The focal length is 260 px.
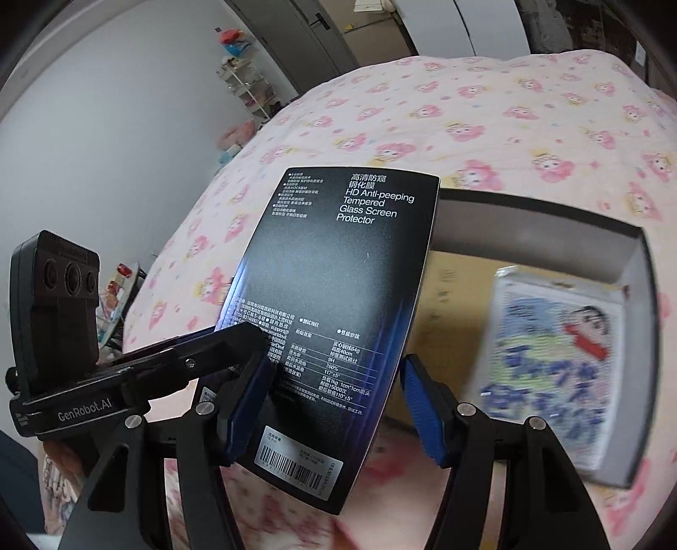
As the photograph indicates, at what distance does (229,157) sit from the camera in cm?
184.9

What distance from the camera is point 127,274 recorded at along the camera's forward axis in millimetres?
1294

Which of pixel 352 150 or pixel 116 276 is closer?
pixel 352 150

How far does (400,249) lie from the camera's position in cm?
11.6

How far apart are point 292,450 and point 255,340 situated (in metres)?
0.057

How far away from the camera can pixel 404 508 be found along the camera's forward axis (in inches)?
7.21

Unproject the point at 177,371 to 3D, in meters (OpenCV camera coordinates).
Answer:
(-0.069, 0.036, 0.095)

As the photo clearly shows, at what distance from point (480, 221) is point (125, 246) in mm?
2189

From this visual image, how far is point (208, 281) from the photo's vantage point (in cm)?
54.3

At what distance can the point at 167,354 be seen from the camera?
96mm

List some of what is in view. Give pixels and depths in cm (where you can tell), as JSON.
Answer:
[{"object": "blurred cartoon packet", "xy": [550, 381], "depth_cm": 16.7}, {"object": "open black container", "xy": [635, 271]}]

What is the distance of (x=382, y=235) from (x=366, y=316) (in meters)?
0.039

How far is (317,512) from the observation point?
0.214 m

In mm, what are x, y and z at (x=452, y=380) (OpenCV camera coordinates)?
(115, 90, 227)

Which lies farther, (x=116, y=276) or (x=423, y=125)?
(x=116, y=276)

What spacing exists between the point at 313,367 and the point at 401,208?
0.284 feet

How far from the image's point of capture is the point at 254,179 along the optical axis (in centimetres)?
70.6

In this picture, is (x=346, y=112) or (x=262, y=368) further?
(x=346, y=112)
